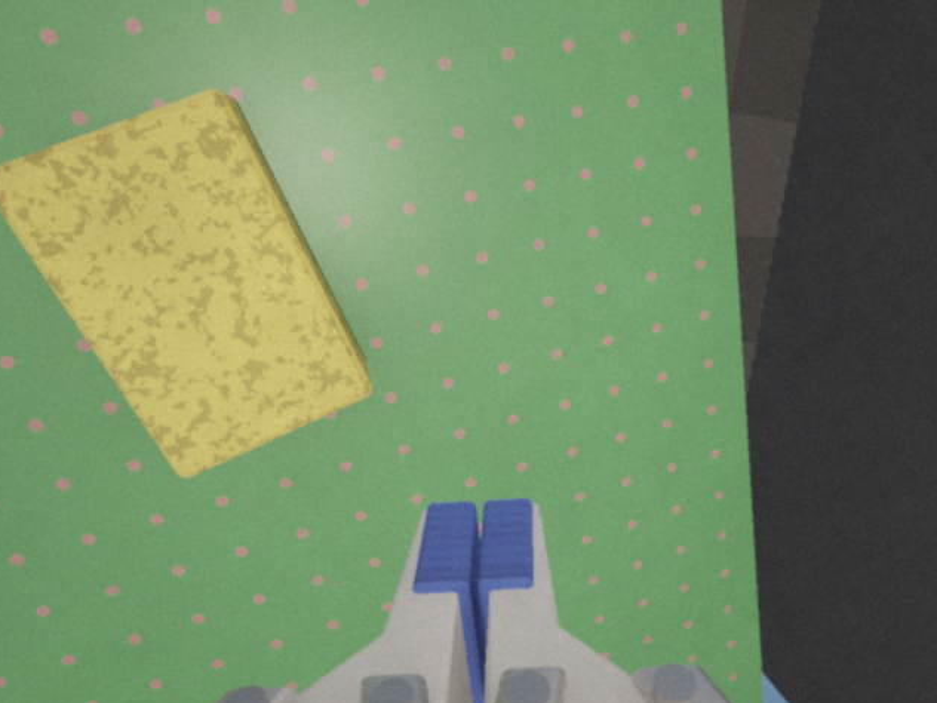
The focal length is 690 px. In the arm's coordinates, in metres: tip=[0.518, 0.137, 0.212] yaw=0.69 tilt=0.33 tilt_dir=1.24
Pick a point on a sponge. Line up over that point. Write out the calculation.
Sponge: pixel (187, 278)
Going straight down, the gripper lands at: (386, 315)
Gap right in the image ≈ -0.057 m
Gap up in the image ≈ 0.026 m
Image right, in the arm's axes = (cos(yaw), sin(yaw)) = (cos(0.69), sin(0.69)) = (0.771, 0.637)
Image up, in the arm's axes = (-sin(yaw), cos(yaw)) = (-0.637, 0.771)
Move = gap right * image right + gap up * image up = -0.057 * (0.771, 0.637) + 0.026 * (-0.637, 0.771) = (-0.061, -0.016) m
Goal = tip + move = (0.518, 0.137) + (-0.061, -0.016) = (0.457, 0.121) m
Length of the move = sqrt((-0.061)^2 + (-0.016)^2) = 0.063 m
Lined up before the move (within 0.02 m)? 0.063 >= 0.02, so no
